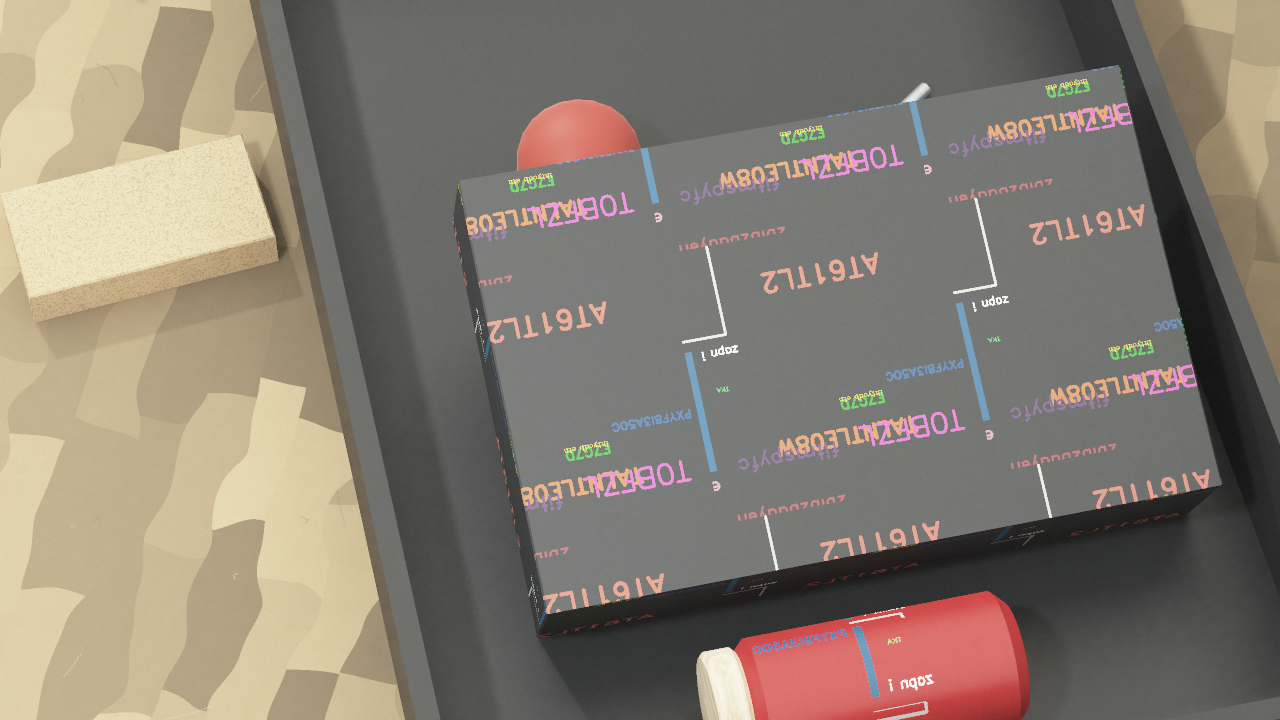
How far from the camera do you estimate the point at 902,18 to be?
1827mm

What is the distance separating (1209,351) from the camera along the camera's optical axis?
1.688 meters

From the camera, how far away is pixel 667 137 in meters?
1.785

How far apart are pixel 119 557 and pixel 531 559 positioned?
0.196 m

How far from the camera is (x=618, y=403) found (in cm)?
159.6

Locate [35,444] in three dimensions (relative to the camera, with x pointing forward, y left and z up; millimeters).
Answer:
(1689, 275, -38)

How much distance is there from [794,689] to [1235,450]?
256 mm

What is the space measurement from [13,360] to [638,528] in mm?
324

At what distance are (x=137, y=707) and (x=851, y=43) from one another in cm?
48.8

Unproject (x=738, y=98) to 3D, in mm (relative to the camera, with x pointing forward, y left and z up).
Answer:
(1799, -48, 127)

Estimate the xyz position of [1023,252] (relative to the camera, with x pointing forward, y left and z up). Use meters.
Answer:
(1.628, -0.168, 0.047)

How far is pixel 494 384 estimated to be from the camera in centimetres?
161.6

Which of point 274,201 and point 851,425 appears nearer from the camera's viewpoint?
point 851,425

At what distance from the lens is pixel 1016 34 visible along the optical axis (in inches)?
71.76

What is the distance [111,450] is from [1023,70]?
48.0 centimetres

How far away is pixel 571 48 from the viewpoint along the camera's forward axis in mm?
1814

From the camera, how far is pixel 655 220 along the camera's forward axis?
1.617m

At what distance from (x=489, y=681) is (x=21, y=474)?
0.239 meters

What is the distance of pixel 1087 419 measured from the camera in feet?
5.292

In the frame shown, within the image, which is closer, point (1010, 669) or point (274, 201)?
point (1010, 669)
